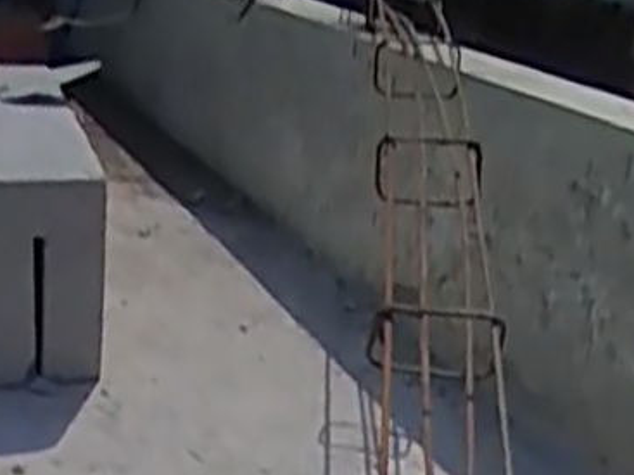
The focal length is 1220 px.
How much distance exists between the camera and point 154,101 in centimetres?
255.8

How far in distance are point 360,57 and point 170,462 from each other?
2.194 feet

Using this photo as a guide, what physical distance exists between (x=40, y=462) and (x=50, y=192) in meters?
0.338

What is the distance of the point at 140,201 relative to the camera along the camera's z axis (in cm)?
216.7

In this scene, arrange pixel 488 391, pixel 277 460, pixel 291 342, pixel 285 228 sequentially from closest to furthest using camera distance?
pixel 488 391 < pixel 277 460 < pixel 291 342 < pixel 285 228

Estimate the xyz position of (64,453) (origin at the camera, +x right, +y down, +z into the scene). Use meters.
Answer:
(-0.293, 0.251, 1.413)

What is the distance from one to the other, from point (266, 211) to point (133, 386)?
0.710m

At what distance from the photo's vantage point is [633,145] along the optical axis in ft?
4.284

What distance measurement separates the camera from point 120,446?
1423 mm

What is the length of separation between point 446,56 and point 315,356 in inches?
17.14

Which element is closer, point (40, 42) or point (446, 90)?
point (446, 90)

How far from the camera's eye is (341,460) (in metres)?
1.436

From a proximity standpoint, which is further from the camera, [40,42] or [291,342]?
[40,42]

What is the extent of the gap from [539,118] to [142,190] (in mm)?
943

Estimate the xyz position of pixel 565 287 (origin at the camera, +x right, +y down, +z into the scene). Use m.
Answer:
(0.287, 0.058, 1.403)

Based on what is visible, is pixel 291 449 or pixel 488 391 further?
pixel 291 449

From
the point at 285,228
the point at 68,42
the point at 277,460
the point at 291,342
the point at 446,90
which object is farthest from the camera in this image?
the point at 68,42

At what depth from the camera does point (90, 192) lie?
1.463 meters

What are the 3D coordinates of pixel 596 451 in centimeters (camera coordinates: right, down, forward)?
(30.7, 23.5, 133.4)

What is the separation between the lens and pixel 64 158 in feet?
5.023

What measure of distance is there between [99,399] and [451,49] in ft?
2.084

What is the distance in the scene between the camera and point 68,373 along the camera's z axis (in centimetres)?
150.9

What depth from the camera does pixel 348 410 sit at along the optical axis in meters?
1.524
